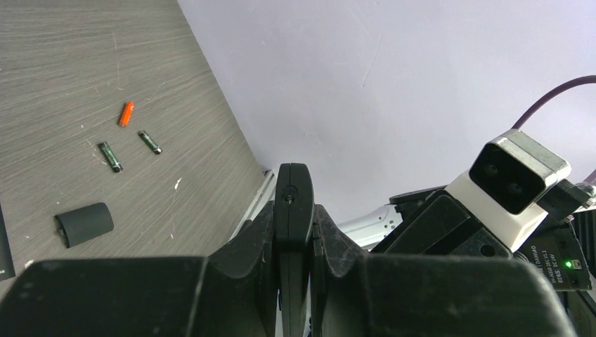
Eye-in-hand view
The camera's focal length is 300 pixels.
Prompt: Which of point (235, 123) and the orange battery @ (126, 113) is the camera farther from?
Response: point (235, 123)

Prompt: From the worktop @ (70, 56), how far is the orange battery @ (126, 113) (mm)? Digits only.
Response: 94

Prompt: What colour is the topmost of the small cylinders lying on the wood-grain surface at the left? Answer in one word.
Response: Orange

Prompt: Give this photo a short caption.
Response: Gripper above scattered batteries

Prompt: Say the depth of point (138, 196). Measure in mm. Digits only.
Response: 428

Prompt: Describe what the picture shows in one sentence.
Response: A robot's black gripper is seen close up over a grey wood-grain surface with a few small cylindrical items on it, next to a plain pale area and some camera-like hardware.

